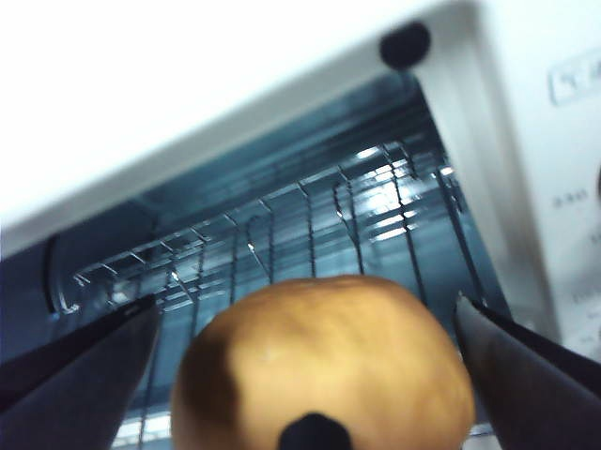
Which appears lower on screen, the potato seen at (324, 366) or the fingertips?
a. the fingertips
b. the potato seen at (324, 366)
b
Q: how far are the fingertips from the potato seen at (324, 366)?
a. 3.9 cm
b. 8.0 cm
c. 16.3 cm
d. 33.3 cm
a
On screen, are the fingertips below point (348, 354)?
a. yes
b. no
b
